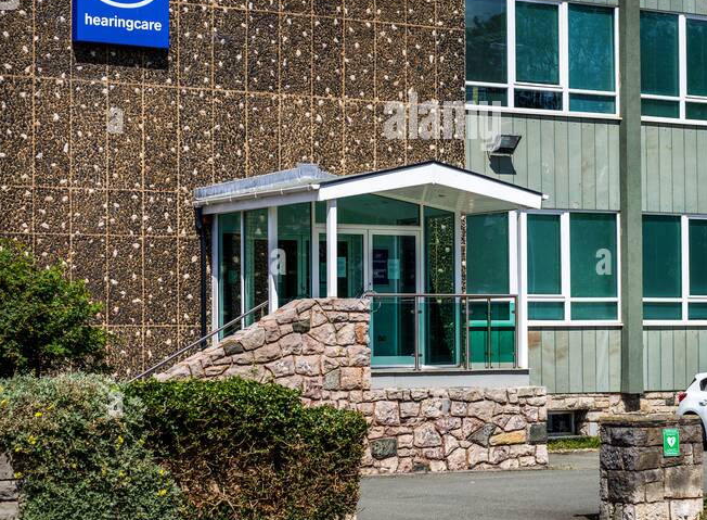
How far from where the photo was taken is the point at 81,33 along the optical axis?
74.8 feet

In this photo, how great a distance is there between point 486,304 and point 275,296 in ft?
10.5

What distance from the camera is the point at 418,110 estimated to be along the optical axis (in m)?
25.4

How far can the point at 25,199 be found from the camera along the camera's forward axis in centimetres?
2241

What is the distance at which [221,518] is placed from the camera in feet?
48.3

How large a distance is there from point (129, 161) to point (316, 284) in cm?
319

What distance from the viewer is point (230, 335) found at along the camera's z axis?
869 inches

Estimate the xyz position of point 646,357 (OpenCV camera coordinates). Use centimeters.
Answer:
(491, 164, 2712)

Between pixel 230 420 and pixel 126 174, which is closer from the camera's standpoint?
pixel 230 420

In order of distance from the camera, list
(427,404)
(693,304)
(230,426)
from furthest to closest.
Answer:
1. (693,304)
2. (427,404)
3. (230,426)

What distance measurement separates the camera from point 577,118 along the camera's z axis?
87.7 feet

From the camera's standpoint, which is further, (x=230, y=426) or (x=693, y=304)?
(x=693, y=304)

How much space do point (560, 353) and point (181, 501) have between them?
506 inches

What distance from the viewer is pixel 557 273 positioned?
26625 millimetres

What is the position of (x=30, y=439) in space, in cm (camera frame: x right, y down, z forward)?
(-271, 150, 1396)

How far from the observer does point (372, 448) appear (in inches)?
860

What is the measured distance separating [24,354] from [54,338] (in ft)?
1.44

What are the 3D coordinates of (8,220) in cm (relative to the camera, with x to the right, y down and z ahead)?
(-466, -54, 2229)

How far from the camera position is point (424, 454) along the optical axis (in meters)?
22.3

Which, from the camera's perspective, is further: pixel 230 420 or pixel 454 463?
pixel 454 463

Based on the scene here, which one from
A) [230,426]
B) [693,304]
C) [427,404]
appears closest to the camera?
[230,426]

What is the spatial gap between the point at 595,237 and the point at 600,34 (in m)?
3.43

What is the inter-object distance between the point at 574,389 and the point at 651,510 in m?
10.0
